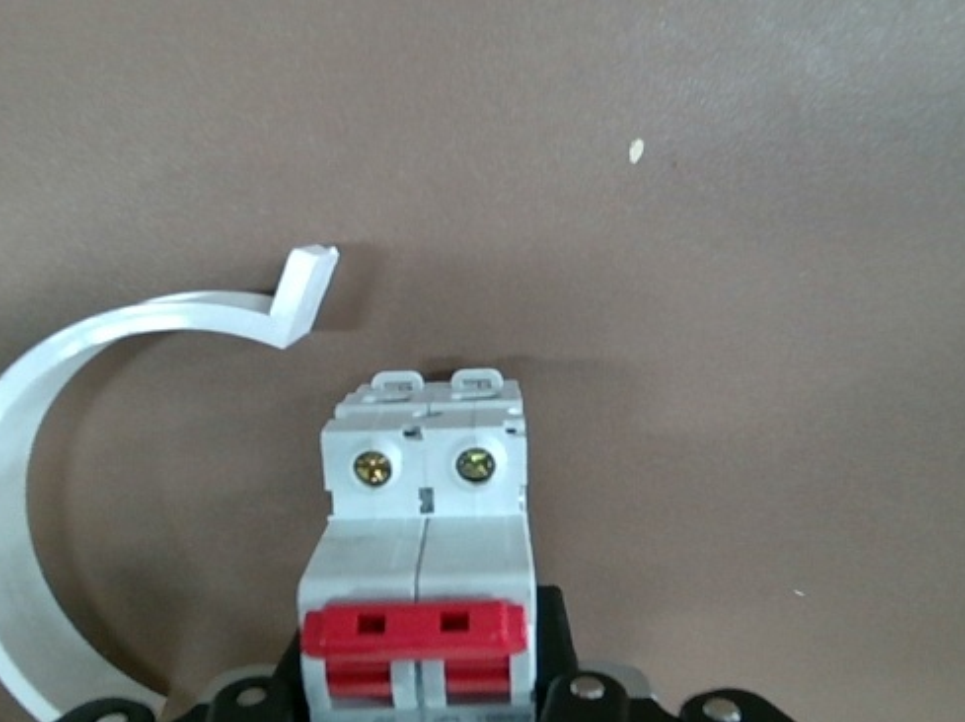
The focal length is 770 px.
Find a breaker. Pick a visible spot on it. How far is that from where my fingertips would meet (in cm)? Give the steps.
Where the fingertips would meet: at (438, 626), depth ≈ 16.4 cm
Breaker: at (419, 577), depth ≈ 11.8 cm
Ahead = object depth - fingertip depth = 11.8 - 16.4 = -4.6 cm
Right of the fingertips ≈ 0.0 cm
Down from the fingertips ≈ -2.4 cm
Distance = √(ahead² + right² + down²) = √((-4.6)² + 0.0² + (-2.4)²) = 5.2 cm
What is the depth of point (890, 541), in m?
0.187
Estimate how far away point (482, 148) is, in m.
0.173
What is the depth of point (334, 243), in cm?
17.8
